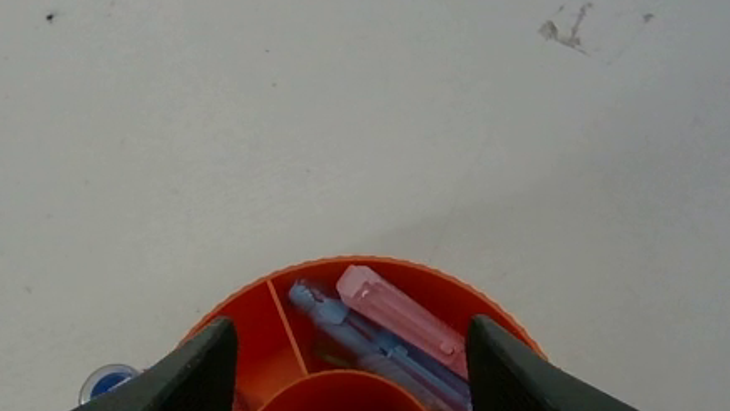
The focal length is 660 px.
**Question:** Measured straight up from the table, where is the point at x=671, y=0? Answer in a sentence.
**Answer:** Its height is 0.0 cm.

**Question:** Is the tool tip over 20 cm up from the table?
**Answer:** No

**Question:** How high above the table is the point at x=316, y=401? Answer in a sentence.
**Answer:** Its height is 10.3 cm.

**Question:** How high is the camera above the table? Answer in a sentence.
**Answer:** It's 31.2 cm up.

